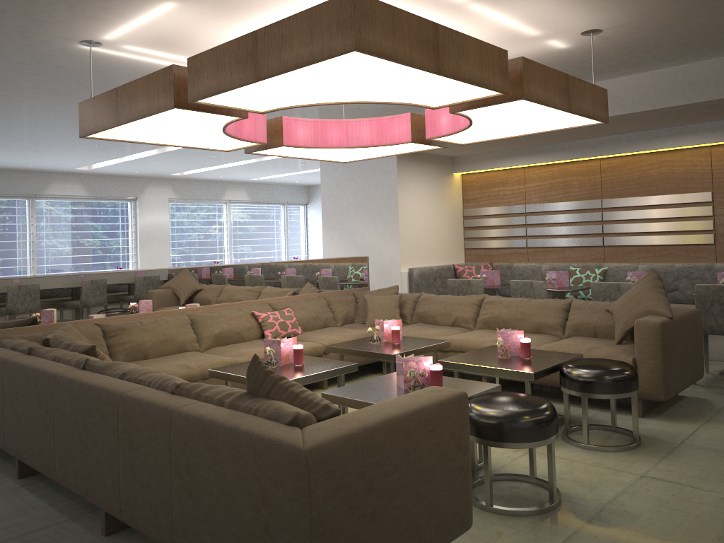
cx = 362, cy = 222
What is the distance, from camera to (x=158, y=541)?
220 centimetres

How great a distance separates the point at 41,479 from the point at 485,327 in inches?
133

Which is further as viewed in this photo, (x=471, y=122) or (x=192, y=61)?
(x=471, y=122)

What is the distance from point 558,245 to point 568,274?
0.40 meters

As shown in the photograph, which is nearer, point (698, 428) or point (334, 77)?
point (334, 77)

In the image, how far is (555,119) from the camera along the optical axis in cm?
395

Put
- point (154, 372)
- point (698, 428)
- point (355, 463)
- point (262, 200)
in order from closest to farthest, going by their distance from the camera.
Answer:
point (355, 463)
point (154, 372)
point (698, 428)
point (262, 200)

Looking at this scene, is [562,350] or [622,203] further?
[622,203]

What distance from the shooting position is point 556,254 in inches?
280

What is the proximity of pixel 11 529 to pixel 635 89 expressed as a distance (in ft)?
17.1

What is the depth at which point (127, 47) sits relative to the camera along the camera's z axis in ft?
13.5

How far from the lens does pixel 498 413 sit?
2.68 metres

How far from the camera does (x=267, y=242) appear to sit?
14006 millimetres

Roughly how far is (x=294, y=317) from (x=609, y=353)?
2523 millimetres

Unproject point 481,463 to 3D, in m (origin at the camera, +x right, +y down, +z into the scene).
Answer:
(0.61, 1.23, 3.19)

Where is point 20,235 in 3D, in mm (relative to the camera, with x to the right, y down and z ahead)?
(-5611, 221, 10259)

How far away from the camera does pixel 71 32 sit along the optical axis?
3.79m

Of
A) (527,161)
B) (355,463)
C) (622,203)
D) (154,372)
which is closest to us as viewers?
(355,463)

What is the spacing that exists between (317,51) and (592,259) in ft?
17.1

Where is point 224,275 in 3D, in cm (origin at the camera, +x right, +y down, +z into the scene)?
(-116, 45, 529)

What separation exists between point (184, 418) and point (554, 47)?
11.8 ft

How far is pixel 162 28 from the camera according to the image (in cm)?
378

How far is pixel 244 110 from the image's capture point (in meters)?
3.35
